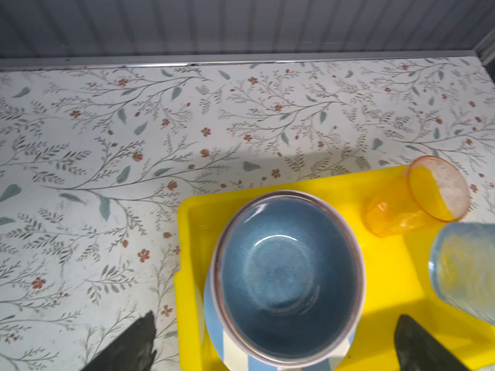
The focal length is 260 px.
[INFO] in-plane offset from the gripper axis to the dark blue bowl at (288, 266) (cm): right by 2.1, down by 12.4
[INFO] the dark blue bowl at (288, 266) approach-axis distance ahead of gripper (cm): 16.5
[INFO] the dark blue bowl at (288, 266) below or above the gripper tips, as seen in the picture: above
